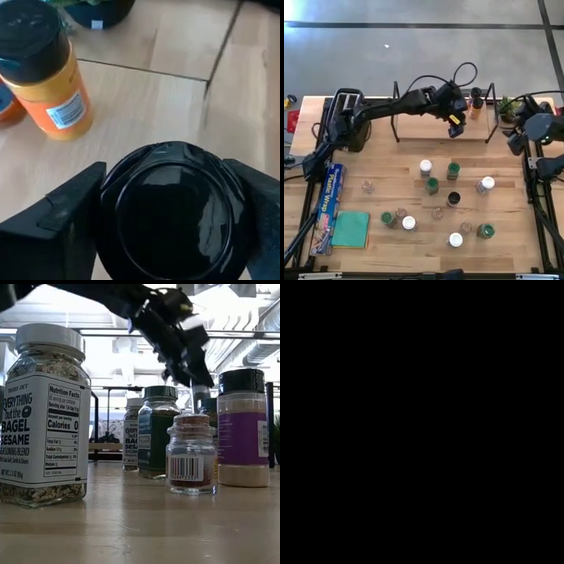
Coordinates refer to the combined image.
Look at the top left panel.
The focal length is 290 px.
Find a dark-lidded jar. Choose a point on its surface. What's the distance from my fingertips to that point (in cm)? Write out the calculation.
Where the fingertips would meet: at (166, 172), depth ≈ 11.0 cm
Dark-lidded jar: at (172, 209), depth ≈ 7.8 cm
Ahead = object depth - fingertip depth = 7.8 - 11.0 = -3.2 cm
Right of the fingertips ≈ -0.1 cm
Down from the fingertips ≈ 0.4 cm
Straight-line distance = √(ahead² + right² + down²) = √((-3.2)² + (-0.1)² + 0.4²) = 3.2 cm
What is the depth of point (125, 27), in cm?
35.4
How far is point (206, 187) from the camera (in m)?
0.079
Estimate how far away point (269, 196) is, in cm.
7.3
